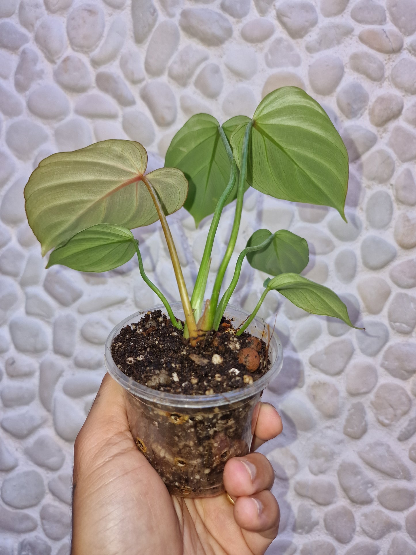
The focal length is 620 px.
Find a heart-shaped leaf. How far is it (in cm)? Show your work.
Position in the image: (96, 191)
Edges: (25, 205), (183, 174)
Size in the image = √((183 − 25)² + (205 − 174)²) = 161 px
Real size ≈ 7.8 cm
Depth = focal length × real size ÷ size in the image = 620 × 7.8 ÷ 161 = 30.0 cm
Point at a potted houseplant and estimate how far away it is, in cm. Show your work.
Position in the image: (196, 337)
Edges: (171, 492), (213, 117)
Size in the image = √((213 − 171)² + (492 − 117)²) = 377 px
Real size ≈ 18.3 cm
Depth = focal length × real size ÷ size in the image = 620 × 18.3 ÷ 377 = 30.1 cm
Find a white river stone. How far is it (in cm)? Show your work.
Position in the image: (161, 47)
Edges: (151, 75), (171, 21)
Size in the image = √((171 − 151)² + (75 − 21)²) = 58 px
Real size ≈ 4.2 cm
Depth = focal length × real size ÷ size in the image = 620 × 4.2 ÷ 58 = 44.9 cm
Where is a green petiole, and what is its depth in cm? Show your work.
Position in the image: (234, 228)
Edges: (211, 327), (252, 122)
Size in the image = √((252 − 211)² + (327 − 122)²) = 209 px
Real size ≈ 10.3 cm
Depth = focal length × real size ÷ size in the image = 620 × 10.3 ÷ 209 = 30.6 cm
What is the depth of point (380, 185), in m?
0.466
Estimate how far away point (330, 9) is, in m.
0.435
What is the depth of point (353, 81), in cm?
44.8
